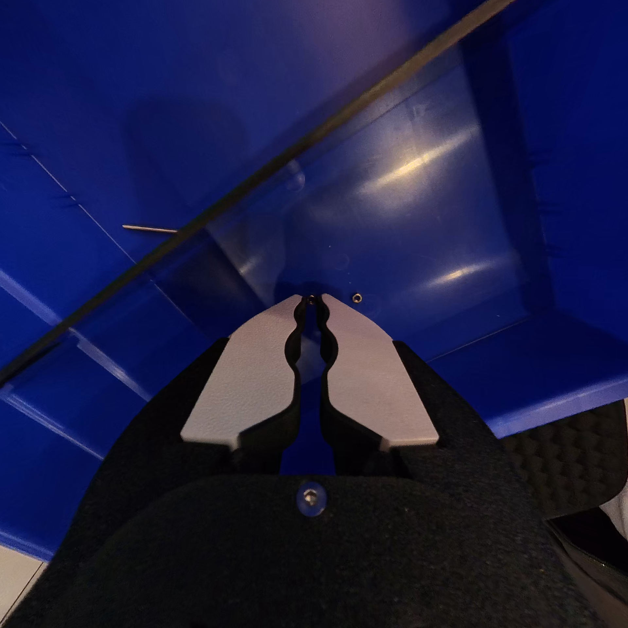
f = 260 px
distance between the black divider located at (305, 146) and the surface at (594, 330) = 16.4 centimetres
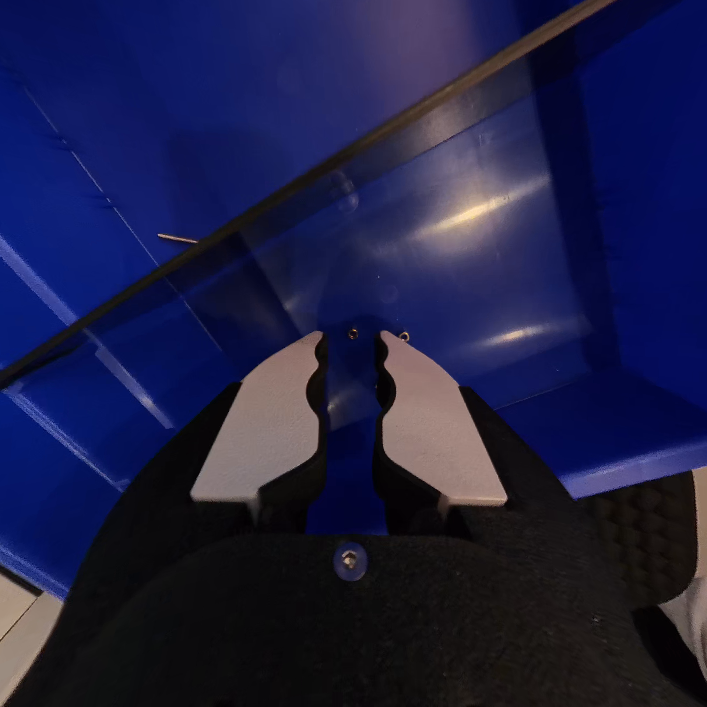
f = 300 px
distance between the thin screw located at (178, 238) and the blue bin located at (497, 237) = 14.0 centimetres
